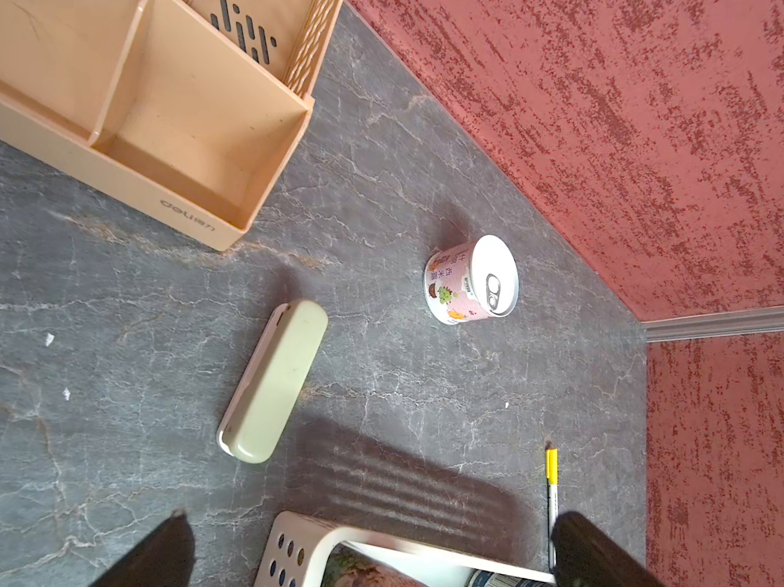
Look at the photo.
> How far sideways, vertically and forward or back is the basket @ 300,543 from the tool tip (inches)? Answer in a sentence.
The hand-frame displacement from the fingertips to the basket @ 300,543 is 2in to the left, 5in down and 3in forward.
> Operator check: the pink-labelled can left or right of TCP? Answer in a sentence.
To grasp the pink-labelled can, the jaws have to slide right.
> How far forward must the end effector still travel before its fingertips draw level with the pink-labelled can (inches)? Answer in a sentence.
In the gripper's forward direction, the gap from the tips to the pink-labelled can measures 10in.
